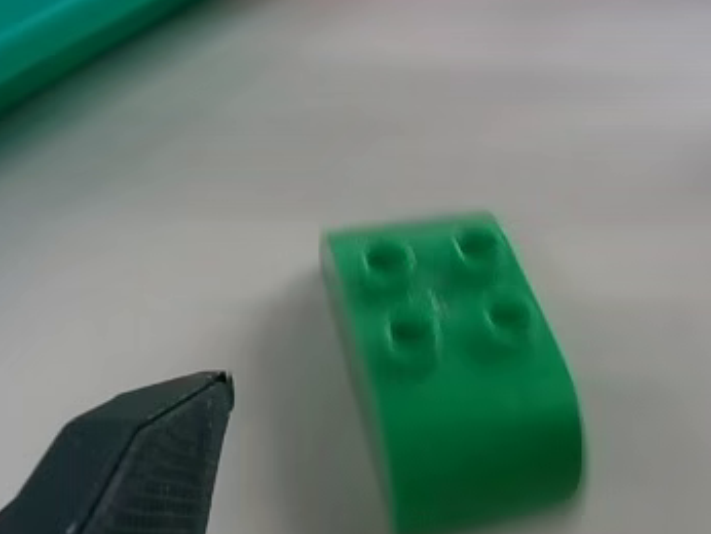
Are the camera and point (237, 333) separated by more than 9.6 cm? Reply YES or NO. YES.
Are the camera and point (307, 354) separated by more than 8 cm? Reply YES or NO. YES.
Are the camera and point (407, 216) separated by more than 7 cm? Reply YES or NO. YES.
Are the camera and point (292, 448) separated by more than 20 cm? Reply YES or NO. NO.
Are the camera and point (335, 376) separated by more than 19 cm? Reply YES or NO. NO.
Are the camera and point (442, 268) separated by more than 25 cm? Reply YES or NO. NO.
